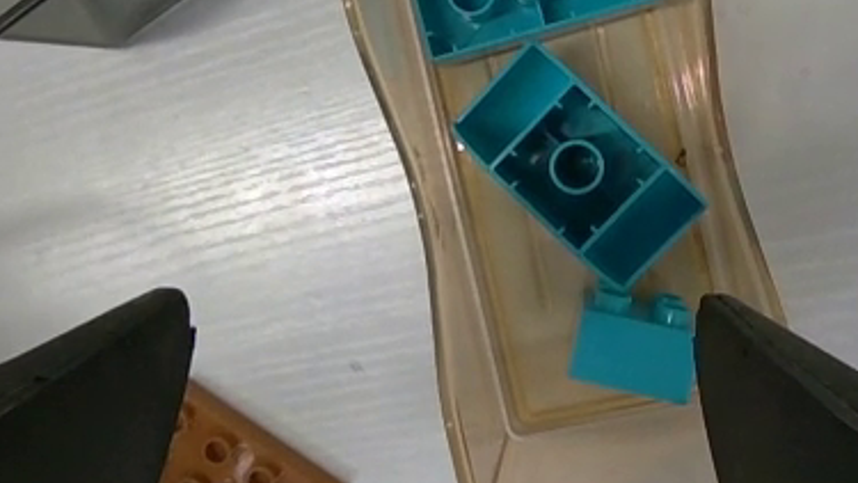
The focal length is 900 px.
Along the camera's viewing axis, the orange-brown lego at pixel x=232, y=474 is 10.8 in out.
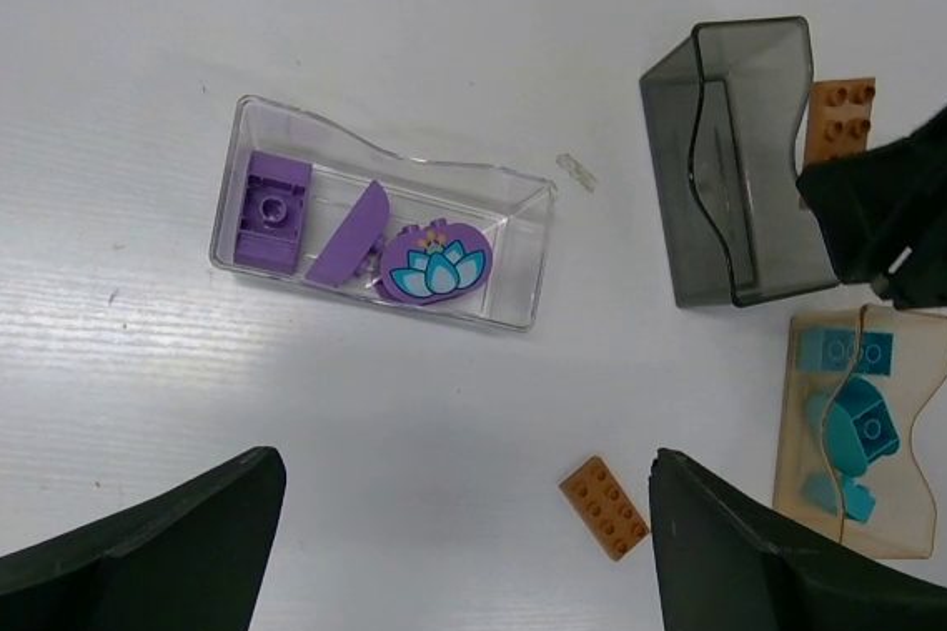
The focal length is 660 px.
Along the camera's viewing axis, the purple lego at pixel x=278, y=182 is 13.5 in out.
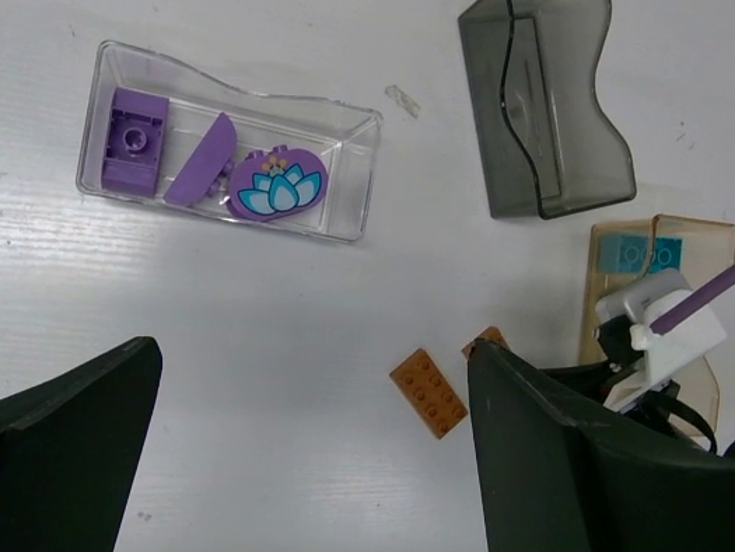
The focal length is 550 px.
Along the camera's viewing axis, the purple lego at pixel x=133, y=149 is 12.7 in out.
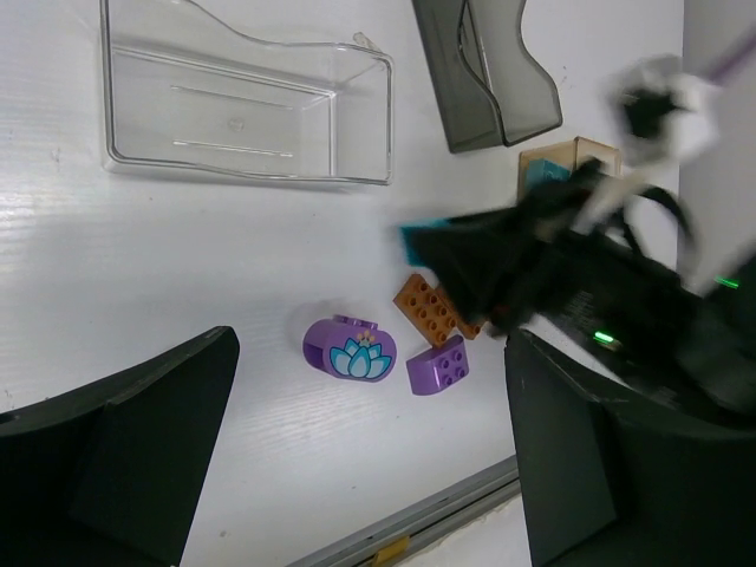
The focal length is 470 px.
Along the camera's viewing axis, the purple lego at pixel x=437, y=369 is 15.3 in out.
